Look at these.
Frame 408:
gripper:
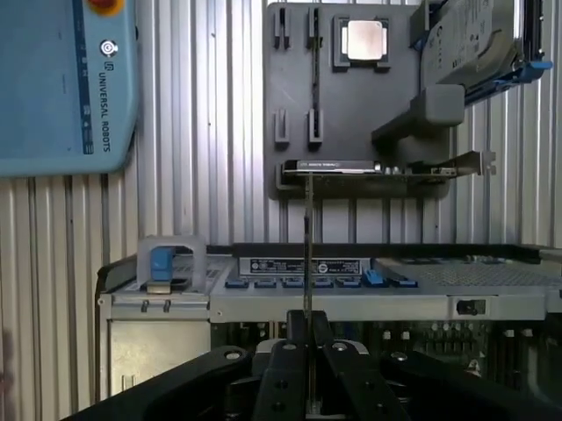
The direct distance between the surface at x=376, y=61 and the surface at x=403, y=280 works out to 247mm.
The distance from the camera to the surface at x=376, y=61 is 378mm.
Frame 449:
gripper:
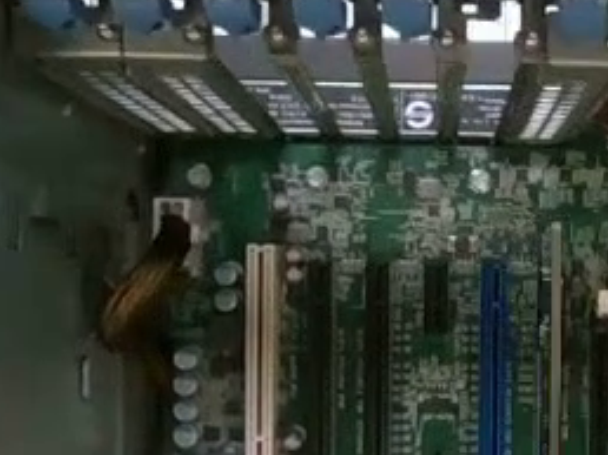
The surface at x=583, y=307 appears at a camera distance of 322mm.
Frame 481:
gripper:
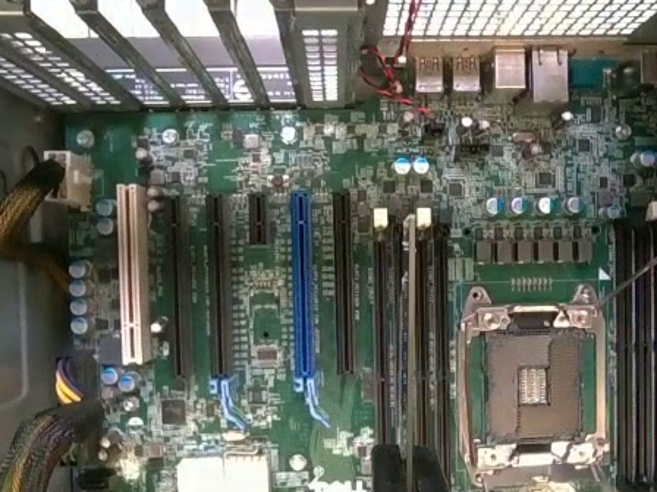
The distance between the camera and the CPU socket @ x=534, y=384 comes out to 283mm.
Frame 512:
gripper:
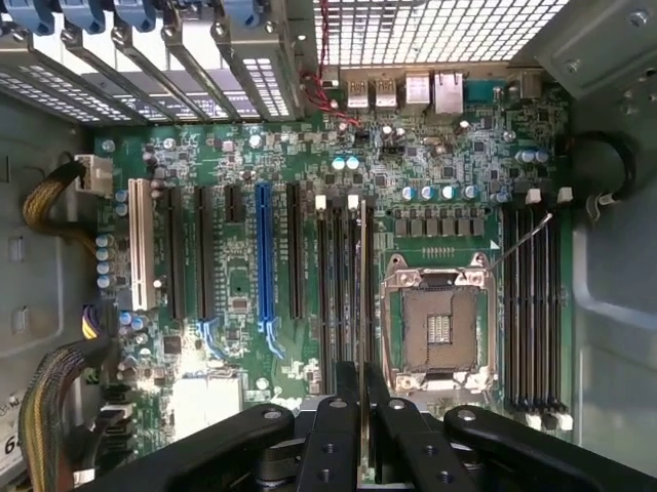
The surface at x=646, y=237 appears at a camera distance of 209mm.
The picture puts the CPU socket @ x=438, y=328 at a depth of 271mm.
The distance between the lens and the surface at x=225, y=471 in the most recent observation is 86mm.
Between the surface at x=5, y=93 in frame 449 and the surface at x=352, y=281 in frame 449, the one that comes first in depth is the surface at x=5, y=93 in frame 449.
